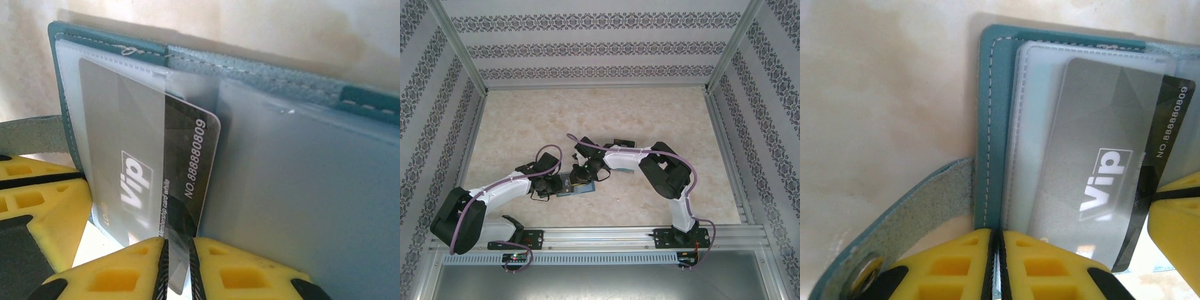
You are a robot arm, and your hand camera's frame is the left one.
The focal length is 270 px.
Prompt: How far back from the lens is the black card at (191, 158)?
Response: 7.4 cm

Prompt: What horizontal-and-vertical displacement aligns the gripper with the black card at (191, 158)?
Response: 0.3 cm right, then 3.7 cm up

